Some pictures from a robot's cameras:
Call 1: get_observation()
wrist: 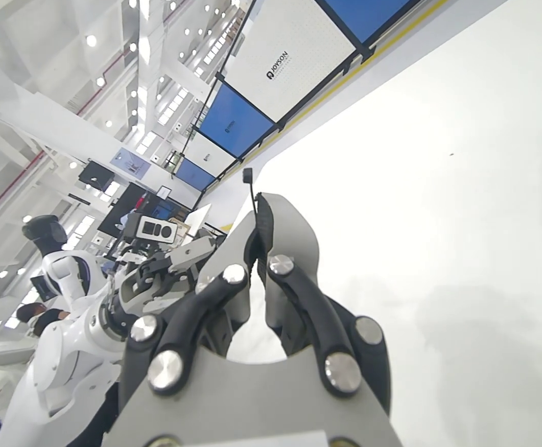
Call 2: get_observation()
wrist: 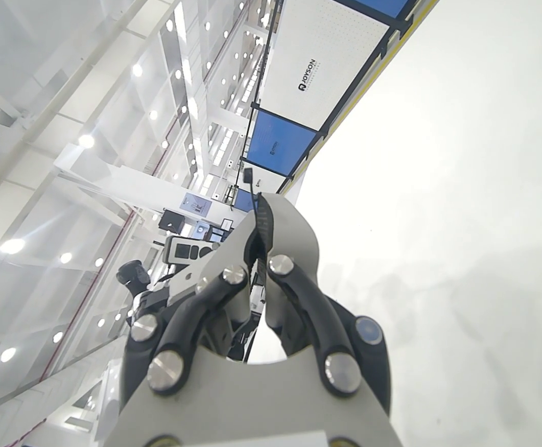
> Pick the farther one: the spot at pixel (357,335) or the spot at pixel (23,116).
spot at pixel (23,116)
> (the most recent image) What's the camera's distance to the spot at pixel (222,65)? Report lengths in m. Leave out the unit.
5.88
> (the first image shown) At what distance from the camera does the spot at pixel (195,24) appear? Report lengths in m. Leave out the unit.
5.20
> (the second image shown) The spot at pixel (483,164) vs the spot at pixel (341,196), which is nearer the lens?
spot at pixel (483,164)
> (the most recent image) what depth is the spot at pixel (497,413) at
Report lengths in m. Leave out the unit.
0.11
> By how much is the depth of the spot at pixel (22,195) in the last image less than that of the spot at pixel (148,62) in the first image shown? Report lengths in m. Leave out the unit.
1.79
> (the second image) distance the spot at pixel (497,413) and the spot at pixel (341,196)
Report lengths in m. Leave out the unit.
0.29
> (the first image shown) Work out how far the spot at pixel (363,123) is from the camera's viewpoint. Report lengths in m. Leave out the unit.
0.39
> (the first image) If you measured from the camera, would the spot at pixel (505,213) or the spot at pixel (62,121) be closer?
spot at pixel (505,213)
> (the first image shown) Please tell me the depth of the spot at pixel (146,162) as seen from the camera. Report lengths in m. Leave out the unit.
4.33
